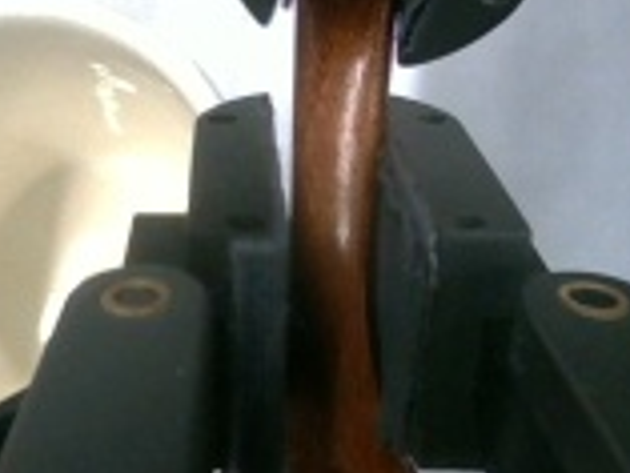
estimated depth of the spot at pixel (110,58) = 12.7 cm
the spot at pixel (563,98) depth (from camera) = 19.2 cm
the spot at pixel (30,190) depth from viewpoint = 17.7 cm
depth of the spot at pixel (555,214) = 18.7 cm
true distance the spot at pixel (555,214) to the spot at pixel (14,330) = 11.5 cm
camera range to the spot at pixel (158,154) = 17.5 cm
